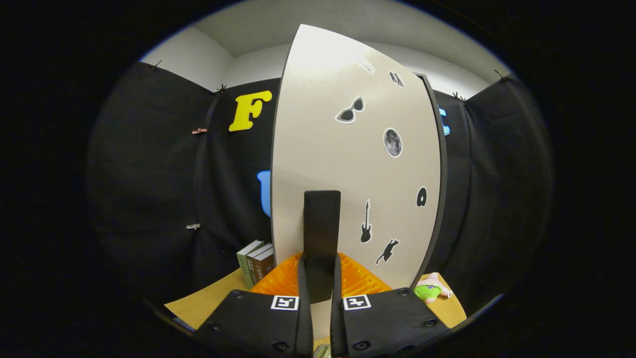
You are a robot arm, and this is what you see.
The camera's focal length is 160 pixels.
camera-nearest of pixel 205,158 and the cabinet door at 348,164	The cabinet door at 348,164.
depth to pixel 243,153	35 inches.
camera-to-pixel 346,155 distance	6 inches.
pixel 229,86 camera range	35 inches.
Euclidean distance the cabinet door at 348,164 to pixel 243,153	36 inches.
distance from camera to pixel 190,226	33 inches.
pixel 229,215 depth estimate	36 inches.
